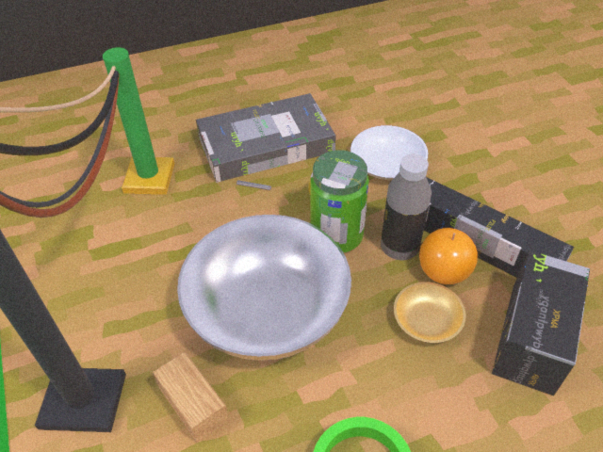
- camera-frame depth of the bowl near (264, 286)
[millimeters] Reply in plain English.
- The depth at the bowl near (264, 286) is 732 mm.
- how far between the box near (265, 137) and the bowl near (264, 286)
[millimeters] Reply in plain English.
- Taking depth into account, the box near (265, 137) and the bowl near (264, 286) are 235 mm apart.
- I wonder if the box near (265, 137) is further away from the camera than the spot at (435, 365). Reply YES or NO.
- YES
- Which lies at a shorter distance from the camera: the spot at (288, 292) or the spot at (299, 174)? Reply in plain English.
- Weighing the spot at (288, 292) against the spot at (299, 174) for camera distance, the nearer is the spot at (288, 292).
